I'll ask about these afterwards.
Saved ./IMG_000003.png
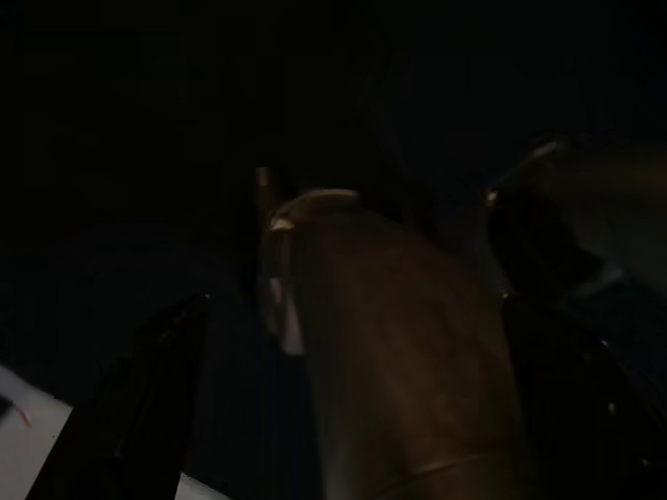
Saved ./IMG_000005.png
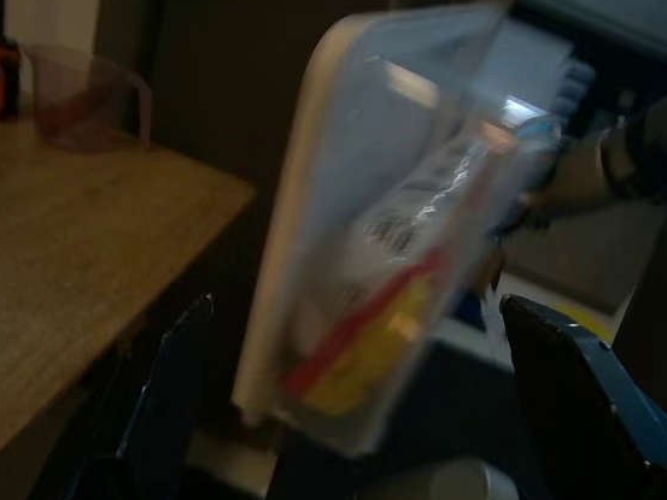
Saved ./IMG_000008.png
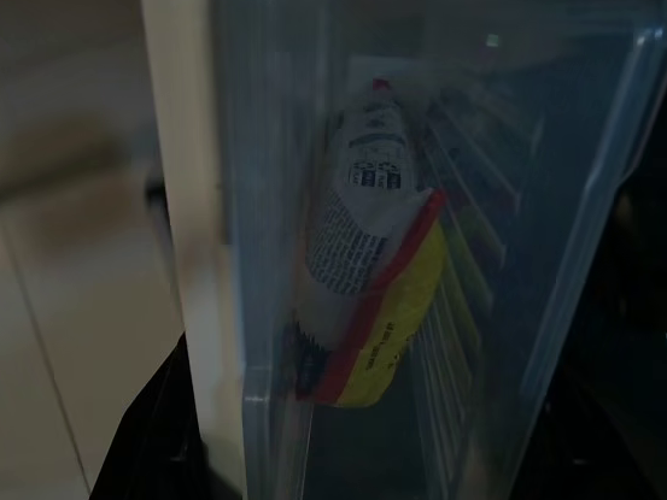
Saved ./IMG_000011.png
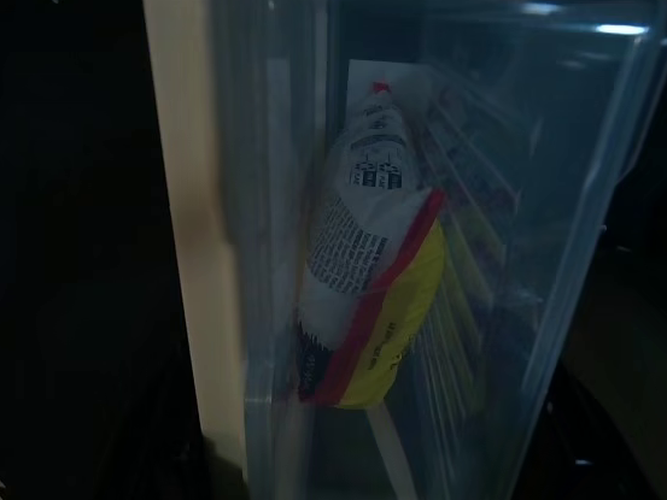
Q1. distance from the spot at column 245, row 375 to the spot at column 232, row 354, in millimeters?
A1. About 4 mm.

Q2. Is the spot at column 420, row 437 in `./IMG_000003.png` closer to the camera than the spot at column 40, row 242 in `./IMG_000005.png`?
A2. Yes.

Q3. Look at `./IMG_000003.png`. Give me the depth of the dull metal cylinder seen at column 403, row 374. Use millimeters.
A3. About 136 mm.

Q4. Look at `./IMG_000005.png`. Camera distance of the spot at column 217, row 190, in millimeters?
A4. About 704 mm.

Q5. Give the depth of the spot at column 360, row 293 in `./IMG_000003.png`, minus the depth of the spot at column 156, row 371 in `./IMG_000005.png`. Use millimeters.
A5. 95 mm.

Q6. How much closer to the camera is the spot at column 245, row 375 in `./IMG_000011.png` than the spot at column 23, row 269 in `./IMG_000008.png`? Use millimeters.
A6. 570 mm.

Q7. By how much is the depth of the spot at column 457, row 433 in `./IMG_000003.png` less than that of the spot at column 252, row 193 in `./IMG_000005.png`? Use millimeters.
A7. 625 mm.

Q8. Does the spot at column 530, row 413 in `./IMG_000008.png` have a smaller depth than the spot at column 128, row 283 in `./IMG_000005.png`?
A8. Yes.

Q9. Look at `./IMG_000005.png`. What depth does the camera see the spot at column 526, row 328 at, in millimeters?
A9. About 100 mm.

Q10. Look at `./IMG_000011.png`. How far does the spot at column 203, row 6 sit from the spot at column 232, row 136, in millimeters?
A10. About 17 mm.

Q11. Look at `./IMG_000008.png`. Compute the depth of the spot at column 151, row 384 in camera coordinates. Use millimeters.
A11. About 76 mm.

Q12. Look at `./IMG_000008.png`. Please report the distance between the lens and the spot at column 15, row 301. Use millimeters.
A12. About 643 mm.

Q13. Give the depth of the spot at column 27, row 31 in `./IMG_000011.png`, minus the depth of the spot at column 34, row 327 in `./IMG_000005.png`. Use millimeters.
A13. 203 mm.

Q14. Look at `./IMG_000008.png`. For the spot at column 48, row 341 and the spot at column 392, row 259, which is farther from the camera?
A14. The spot at column 48, row 341.

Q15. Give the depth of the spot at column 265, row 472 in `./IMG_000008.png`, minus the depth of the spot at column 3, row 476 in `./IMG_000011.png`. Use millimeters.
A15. -604 mm.

